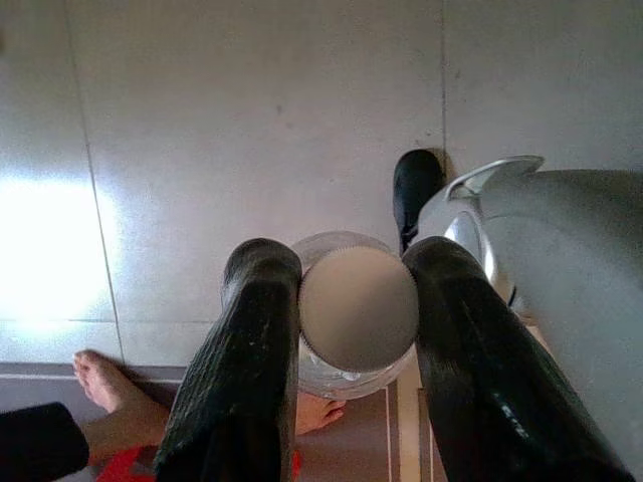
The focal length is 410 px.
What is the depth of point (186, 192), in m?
0.665
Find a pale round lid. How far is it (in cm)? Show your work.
Pixel: (358, 293)
Edges: (359, 247), (359, 371)
Span in pixels = 371 - 247 = 124 px
Real span ≈ 2.6 cm
Distance from the camera = focal length · real span / span in pixels = 410 · 2.6 / 124 = 8.6 cm
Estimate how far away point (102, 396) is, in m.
0.701
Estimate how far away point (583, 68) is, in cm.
53.1
